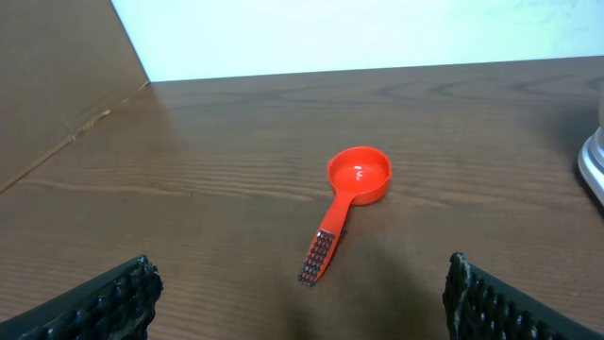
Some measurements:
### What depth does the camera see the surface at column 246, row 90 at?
0.584m

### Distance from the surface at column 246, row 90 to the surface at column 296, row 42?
0.130m

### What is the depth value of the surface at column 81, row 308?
0.065m

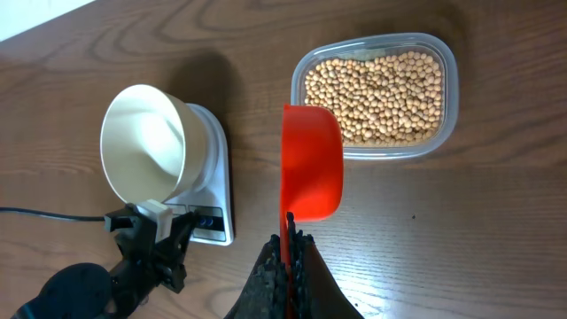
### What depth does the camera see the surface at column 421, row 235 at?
0.335m

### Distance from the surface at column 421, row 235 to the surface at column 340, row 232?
0.096m

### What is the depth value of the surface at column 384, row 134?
0.292m

